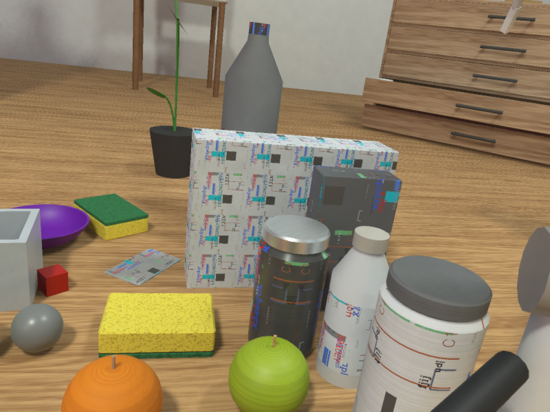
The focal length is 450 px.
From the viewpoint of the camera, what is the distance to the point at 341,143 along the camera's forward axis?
54.8cm

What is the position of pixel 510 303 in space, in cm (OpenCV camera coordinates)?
(31.4, 13.0, 60.5)

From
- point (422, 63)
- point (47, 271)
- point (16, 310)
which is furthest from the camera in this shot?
point (422, 63)

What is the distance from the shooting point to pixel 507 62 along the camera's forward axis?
64.98 inches

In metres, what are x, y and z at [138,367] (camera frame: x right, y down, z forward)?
(-0.097, 0.115, 0.323)

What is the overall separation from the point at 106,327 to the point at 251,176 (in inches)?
8.47

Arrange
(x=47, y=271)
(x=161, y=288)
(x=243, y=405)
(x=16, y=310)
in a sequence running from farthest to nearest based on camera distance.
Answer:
(x=161, y=288) > (x=47, y=271) > (x=16, y=310) > (x=243, y=405)

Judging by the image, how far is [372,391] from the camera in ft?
1.091

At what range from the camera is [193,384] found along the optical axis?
395 millimetres

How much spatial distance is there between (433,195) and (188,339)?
0.790 metres

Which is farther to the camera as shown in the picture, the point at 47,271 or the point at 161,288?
the point at 161,288

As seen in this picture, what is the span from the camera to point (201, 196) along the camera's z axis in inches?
19.85

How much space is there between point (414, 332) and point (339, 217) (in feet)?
0.675

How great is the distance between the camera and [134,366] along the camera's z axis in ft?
1.054

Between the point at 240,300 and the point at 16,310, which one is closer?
the point at 16,310

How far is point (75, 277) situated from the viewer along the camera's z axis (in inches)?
21.07

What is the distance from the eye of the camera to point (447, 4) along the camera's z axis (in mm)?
1712

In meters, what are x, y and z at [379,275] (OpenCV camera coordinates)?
(0.088, 0.059, 0.384)

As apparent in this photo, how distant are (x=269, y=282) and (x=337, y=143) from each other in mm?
213

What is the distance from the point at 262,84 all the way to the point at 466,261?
0.419 metres

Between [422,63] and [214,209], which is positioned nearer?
[214,209]

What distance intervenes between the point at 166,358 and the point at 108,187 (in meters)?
0.499

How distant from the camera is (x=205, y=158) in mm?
490
